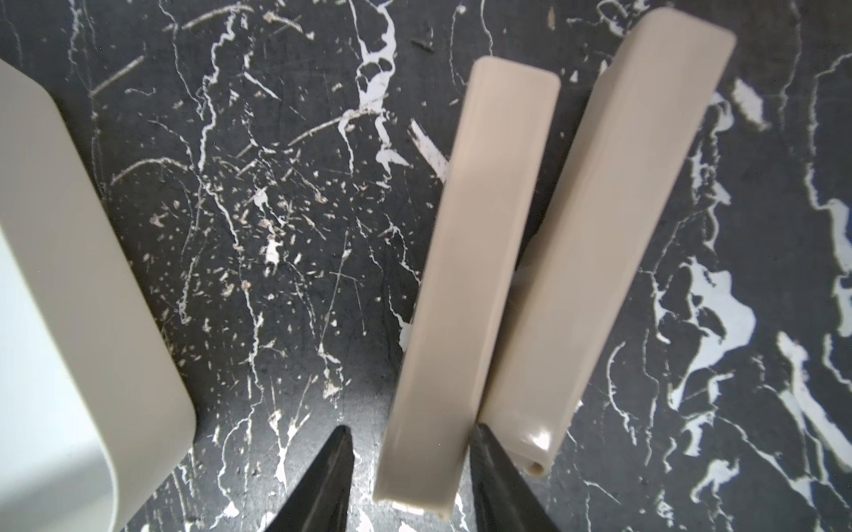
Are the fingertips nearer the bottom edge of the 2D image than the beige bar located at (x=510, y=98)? yes
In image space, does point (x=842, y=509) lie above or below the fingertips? below
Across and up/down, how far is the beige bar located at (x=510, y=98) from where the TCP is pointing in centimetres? right by 2.7 cm and up by 9.0 cm
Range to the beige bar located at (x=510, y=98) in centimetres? 8.8 cm
